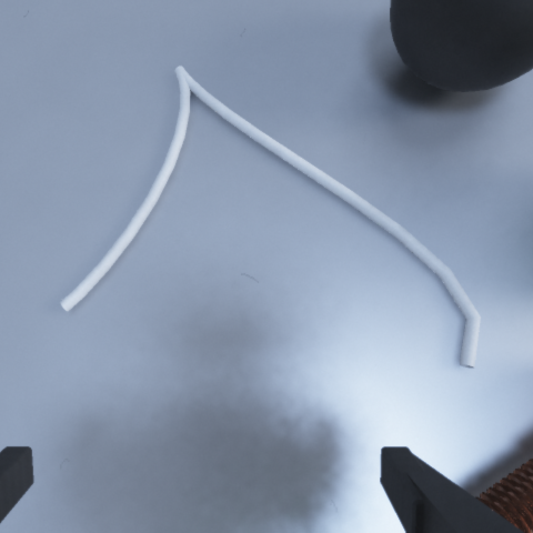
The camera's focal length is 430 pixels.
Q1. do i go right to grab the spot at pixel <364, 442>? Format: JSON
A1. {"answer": true}

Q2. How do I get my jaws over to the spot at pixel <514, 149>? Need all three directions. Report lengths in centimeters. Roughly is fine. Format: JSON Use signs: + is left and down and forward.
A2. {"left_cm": -12, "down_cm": -9, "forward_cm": 9}

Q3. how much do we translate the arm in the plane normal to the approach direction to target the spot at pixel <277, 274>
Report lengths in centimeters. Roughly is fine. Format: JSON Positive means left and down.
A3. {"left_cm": -2, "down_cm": -3}

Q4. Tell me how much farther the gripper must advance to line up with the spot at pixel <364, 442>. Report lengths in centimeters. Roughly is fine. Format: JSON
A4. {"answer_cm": 5}

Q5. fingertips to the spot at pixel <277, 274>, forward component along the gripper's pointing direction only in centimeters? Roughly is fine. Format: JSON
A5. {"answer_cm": 8}

